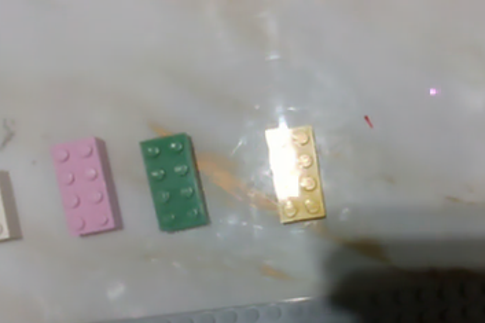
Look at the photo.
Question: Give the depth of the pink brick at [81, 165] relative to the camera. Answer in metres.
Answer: about 0.216 metres

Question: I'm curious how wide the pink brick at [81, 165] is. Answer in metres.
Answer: about 0.018 metres

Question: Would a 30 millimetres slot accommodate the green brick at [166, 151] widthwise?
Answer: yes

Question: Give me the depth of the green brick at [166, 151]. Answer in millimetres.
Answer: about 216 millimetres

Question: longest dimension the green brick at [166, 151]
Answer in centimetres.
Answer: about 3.2 centimetres

